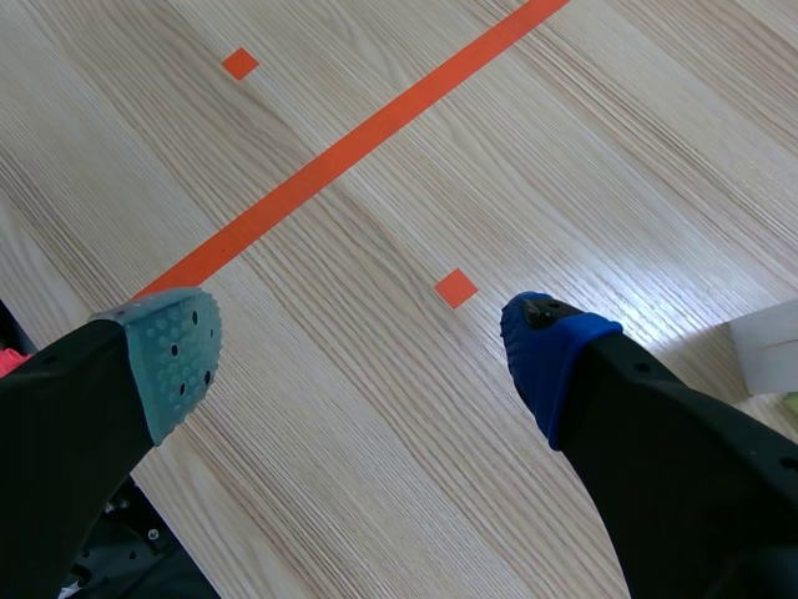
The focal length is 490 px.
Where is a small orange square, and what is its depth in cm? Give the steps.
Pixel: (455, 287)
Edges: (443, 299), (468, 278)
Apparent size = sqrt((468 - 443)^2 + (299 - 278)^2) = 33 px
Physical size ≈ 2.1 cm
Distance from the camera = focal length * physical size / apparent size = 490 * 2.1 / 33 = 31.2 cm
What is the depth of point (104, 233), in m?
0.30
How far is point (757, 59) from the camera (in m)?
0.36
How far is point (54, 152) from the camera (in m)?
0.32
